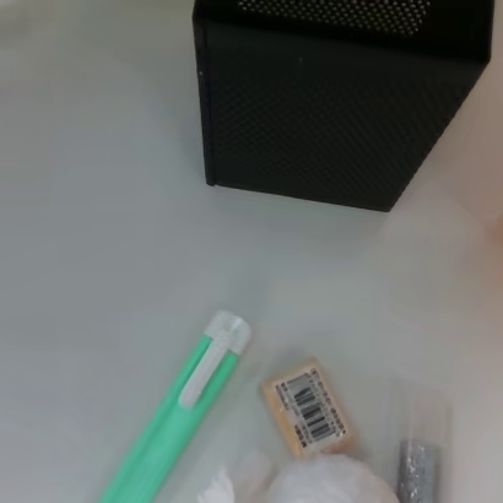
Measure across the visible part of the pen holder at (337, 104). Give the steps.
Actual size ≈ 7.3 cm
Edges: (200, 106), (460, 106)
Size in the image = 460 - 200 = 260 px
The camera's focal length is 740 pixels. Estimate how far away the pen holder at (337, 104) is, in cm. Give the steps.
Depth = focal length * actual size / size in the image = 740 * 7.3 / 260 = 20.8 cm
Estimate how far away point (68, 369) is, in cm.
26.6
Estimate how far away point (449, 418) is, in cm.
26.2
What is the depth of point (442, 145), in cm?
28.7
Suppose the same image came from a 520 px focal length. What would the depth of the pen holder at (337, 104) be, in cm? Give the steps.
Depth = focal length * actual size / size in the image = 520 * 7.3 / 260 = 14.6 cm
